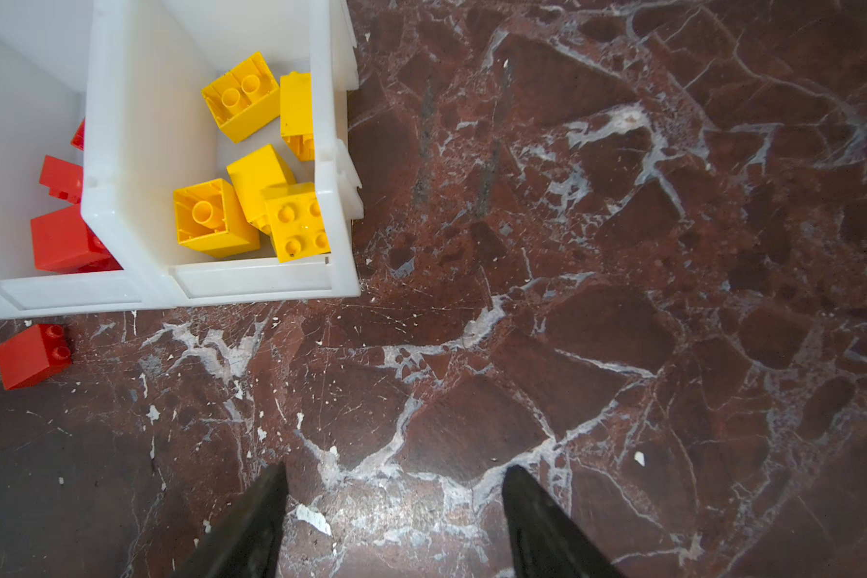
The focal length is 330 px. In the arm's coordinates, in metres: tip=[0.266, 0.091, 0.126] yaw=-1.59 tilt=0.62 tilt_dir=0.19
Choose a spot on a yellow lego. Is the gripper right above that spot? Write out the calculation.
Yellow lego: pixel (242, 97)
Going straight down, the gripper lands at: (414, 400)
Gap right in the picture: about -0.116 m
Gap up in the picture: about 0.193 m
Picture right, in the arm's axes = (cos(yaw), sin(yaw)) = (cos(-1.59), sin(-1.59)) = (-0.019, -1.000)
Picture up, in the arm's axes = (-sin(yaw), cos(yaw)) = (1.000, -0.019)
Move = gap right * picture right + gap up * picture up = -0.116 * (-0.019, -1.000) + 0.193 * (1.000, -0.019) = (0.195, 0.112) m
Goal = tip + move = (0.266, 0.091) + (0.195, 0.112) = (0.461, 0.203) m
Length of the move = sqrt(0.195^2 + 0.112^2) = 0.225 m
Lined up (within 0.02 m)? 0.225 >= 0.02, so no
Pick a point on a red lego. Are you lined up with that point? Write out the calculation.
Red lego: pixel (35, 355)
Going straight down, the gripper lands at: (414, 400)
Gap right in the picture: about -0.268 m
Gap up in the picture: about 0.026 m
Picture right, in the arm's axes = (cos(yaw), sin(yaw)) = (cos(-1.59), sin(-1.59)) = (-0.019, -1.000)
Picture up, in the arm's axes = (-sin(yaw), cos(yaw)) = (1.000, -0.019)
Move = gap right * picture right + gap up * picture up = -0.268 * (-0.019, -1.000) + 0.026 * (1.000, -0.019) = (0.031, 0.268) m
Goal = tip + move = (0.266, 0.091) + (0.031, 0.268) = (0.297, 0.359) m
Length of the move = sqrt(0.031^2 + 0.268^2) = 0.270 m
Lined up (within 0.02 m)? 0.270 >= 0.02, so no
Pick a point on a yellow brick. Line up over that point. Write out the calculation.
Yellow brick: pixel (297, 131)
Going straight down, the gripper lands at: (414, 400)
Gap right in the picture: about -0.069 m
Gap up in the picture: about 0.156 m
Picture right, in the arm's axes = (cos(yaw), sin(yaw)) = (cos(-1.59), sin(-1.59)) = (-0.019, -1.000)
Picture up, in the arm's axes = (-sin(yaw), cos(yaw)) = (1.000, -0.019)
Move = gap right * picture right + gap up * picture up = -0.069 * (-0.019, -1.000) + 0.156 * (1.000, -0.019) = (0.157, 0.066) m
Goal = tip + move = (0.266, 0.091) + (0.157, 0.066) = (0.423, 0.157) m
Length of the move = sqrt(0.157^2 + 0.066^2) = 0.170 m
Lined up before the move (within 0.02 m)? 0.170 >= 0.02, so no
